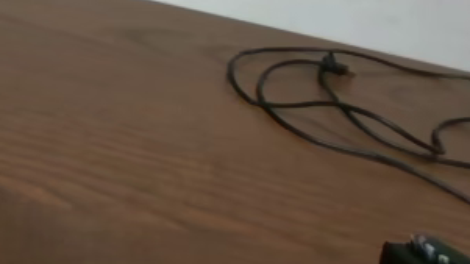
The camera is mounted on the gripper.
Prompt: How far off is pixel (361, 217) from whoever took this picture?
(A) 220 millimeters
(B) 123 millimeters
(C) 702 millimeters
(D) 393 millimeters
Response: D

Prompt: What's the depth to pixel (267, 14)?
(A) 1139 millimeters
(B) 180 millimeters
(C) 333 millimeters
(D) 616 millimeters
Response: D

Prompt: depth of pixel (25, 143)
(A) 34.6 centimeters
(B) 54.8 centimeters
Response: A

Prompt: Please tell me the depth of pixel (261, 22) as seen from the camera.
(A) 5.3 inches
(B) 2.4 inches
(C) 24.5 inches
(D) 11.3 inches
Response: C

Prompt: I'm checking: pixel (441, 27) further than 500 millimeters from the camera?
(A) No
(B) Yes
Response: B

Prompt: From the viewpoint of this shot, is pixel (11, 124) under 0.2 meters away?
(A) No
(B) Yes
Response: A

